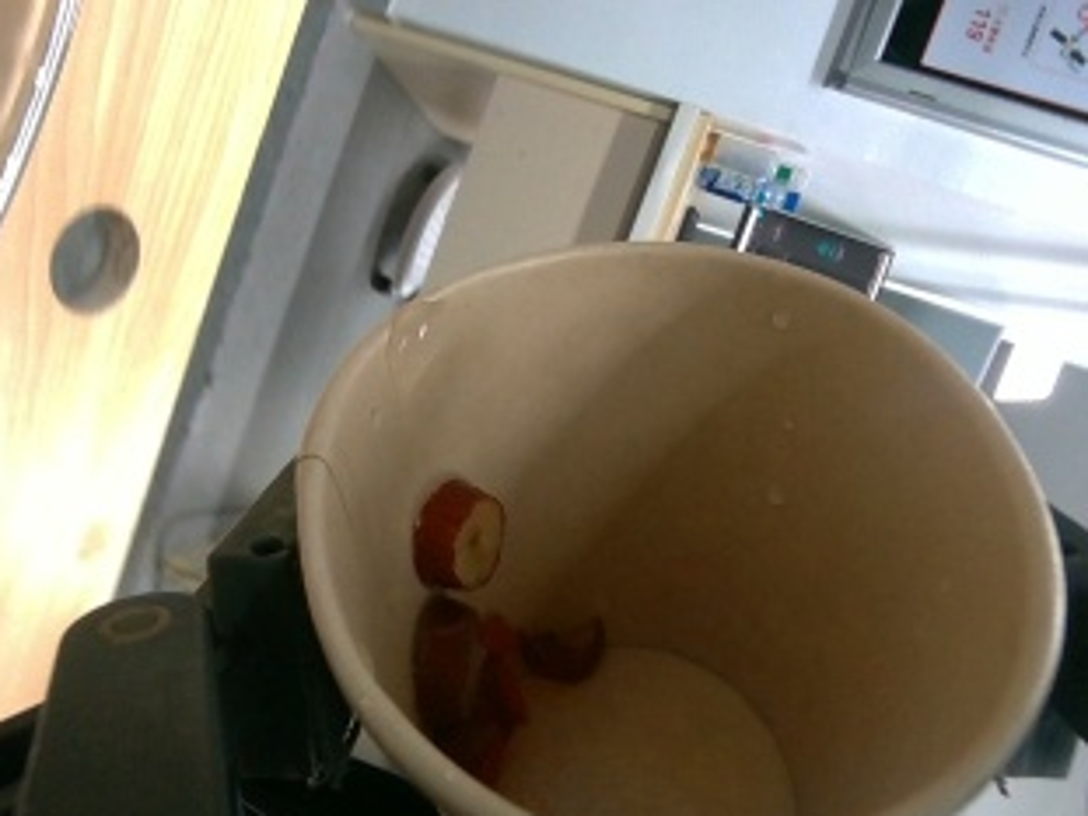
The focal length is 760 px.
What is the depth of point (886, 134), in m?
1.33
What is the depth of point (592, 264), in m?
0.10
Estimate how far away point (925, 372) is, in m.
0.09
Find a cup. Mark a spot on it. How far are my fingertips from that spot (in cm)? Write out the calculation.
Where the fingertips would meet: pixel (621, 464), depth: about 11.2 cm
Cup: pixel (746, 460), depth: about 12.3 cm
Forward = object depth - fingertip depth = 12.3 - 11.2 = 1.1 cm
Right of the fingertips: about 2.1 cm
Down from the fingertips: about 0.0 cm
Total distance = sqrt(forward^2 + right^2 + down^2) = sqrt(1.1^2 + 2.1^2 + 0.0^2) = 2.4 cm
